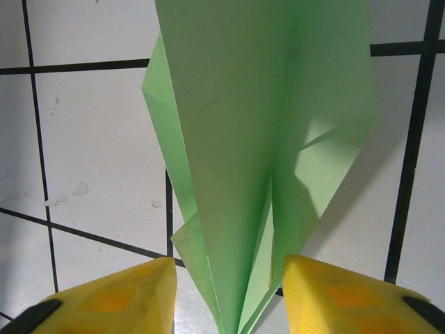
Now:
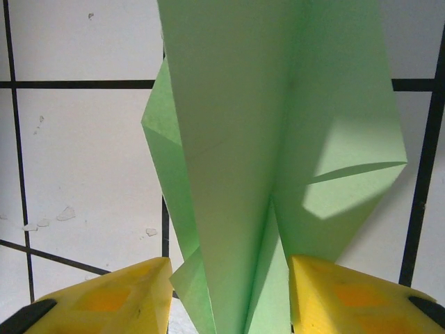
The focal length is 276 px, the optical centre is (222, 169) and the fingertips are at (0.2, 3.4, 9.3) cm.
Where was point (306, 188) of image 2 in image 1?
[298, 155]
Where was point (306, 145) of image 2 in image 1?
[298, 113]
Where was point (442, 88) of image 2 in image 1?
[430, 49]
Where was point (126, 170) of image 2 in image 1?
[133, 146]
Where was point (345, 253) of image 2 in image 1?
[335, 220]
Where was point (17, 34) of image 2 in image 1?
[33, 22]
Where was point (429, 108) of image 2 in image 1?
[418, 71]
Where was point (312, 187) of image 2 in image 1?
[302, 153]
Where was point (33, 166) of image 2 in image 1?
[51, 146]
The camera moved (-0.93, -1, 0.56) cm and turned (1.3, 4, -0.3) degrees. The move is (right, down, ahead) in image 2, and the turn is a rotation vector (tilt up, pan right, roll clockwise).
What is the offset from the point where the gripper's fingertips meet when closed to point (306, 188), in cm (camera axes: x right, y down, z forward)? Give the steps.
Match in image 1: (298, 155)
Lens distortion: small
Without the rotation = (298, 155) rotated by (-1.3, -4, 0.3) degrees = (278, 162)
Shift in x = 278 - 306 = -28 px
Pixels from centre = 278 - 222 = 56 px
Depth = (focal length · move right - pixels from centre · move ahead) / shift = (276 · (-0.93) - 56 · 0.56) / (-28) = (-256.68 - 31.36) / (-28) = -288.04 / (-28) = 10.3 cm
Right of the camera = (x - centre x) · depth / focal length = (306 - 222) · 10.3 / 276 = 3.1 cm
Down from the camera = (y - centre y) · depth / focal length = (188 - 169) · 10.3 / 276 = 0.7 cm
Offset = (right, down, depth) - fingertips = (3.1, 0.7, 10.3) - (0.2, 3.4, 9.3) = (2.9, -2.7, 1.0) cm
Would the fingertips close on that exact spot? no
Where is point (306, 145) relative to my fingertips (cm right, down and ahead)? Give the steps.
Match in image 1: (298, 113)
Lens distortion: small
Without the rotation = (298, 113) rotated by (-1.3, -4, 0.3) degrees = (278, 121)
Shift in x = 278 - 306 = -28 px
Pixels from centre = 278 - 222 = 56 px
Depth = (focal length · move right - pixels from centre · move ahead) / shift = (276 · (-0.93) - 56 · 0.56) / (-28) = (-256.68 - 31.36) / (-28) = -288.04 / (-28) = 10.3 cm
Right of the camera = (x - centre x) · depth / focal length = (306 - 222) · 10.3 / 276 = 3.1 cm
Down from the camera = (y - centre y) · depth / focal length = (145 - 169) · 10.3 / 276 = -0.9 cm
Offset = (right, down, depth) - fingertips = (3.1, -0.9, 10.3) - (0.2, 3.4, 9.3) = (2.9, -4.3, 1.0) cm
Would the fingertips close on that exact spot? no
